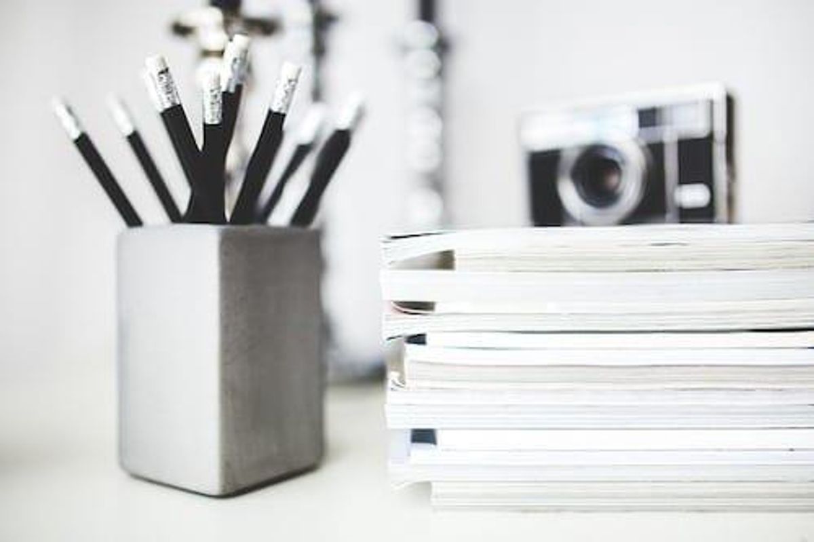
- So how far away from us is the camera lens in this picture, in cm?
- around 72.1 cm
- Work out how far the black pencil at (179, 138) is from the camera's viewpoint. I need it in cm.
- around 47.8 cm
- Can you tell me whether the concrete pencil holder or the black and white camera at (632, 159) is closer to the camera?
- the concrete pencil holder
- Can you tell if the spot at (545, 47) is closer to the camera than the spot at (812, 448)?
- no
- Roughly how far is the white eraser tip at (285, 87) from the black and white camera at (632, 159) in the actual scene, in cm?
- around 26.5 cm
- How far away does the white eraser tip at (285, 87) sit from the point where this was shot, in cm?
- around 48.3 cm
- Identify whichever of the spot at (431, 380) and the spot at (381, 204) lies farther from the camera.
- the spot at (381, 204)
